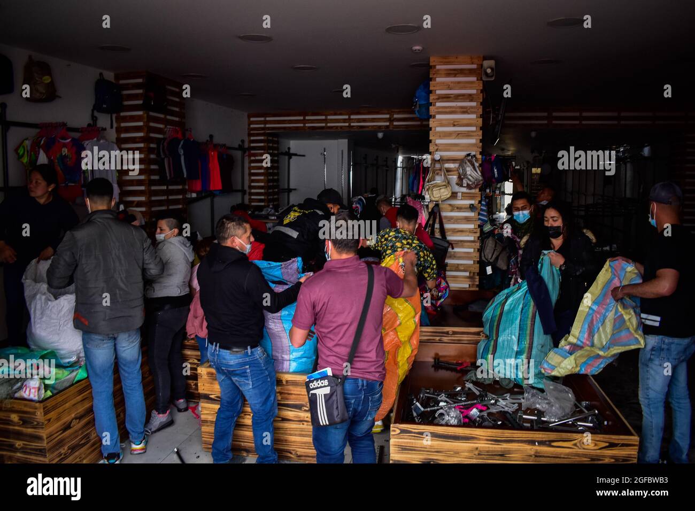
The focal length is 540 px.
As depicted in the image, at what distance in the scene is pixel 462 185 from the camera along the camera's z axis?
6.43 meters

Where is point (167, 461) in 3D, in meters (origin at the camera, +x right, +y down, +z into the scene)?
(-1.25, 1.43, 3.76)

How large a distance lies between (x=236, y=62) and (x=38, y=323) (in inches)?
164

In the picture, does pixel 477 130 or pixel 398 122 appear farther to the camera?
pixel 398 122

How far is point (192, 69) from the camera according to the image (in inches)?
279

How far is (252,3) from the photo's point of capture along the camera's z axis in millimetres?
4516

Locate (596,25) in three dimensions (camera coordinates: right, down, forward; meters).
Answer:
(2.33, -2.15, 5.07)

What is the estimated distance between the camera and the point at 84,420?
3686 millimetres

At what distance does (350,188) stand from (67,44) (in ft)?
28.1

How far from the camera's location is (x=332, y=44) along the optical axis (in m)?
5.84

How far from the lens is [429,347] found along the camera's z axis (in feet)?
15.6

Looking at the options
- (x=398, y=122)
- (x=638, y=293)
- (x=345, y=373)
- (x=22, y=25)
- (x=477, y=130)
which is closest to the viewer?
(x=345, y=373)

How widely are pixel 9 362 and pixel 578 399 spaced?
4023mm

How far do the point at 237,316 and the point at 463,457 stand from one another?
1593 mm

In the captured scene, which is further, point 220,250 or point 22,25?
point 22,25

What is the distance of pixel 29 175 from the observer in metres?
4.92

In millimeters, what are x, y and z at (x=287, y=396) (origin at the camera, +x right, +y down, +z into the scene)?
(-411, 976, 3742)

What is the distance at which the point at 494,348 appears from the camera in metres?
4.37

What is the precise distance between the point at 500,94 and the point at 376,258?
19.4 ft

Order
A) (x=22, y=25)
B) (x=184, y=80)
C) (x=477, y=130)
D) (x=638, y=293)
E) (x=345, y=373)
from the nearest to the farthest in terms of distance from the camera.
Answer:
(x=345, y=373) < (x=638, y=293) < (x=22, y=25) < (x=477, y=130) < (x=184, y=80)

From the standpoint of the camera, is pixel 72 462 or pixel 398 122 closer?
pixel 72 462

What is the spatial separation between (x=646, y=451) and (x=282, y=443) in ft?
7.89

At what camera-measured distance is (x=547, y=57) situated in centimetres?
644
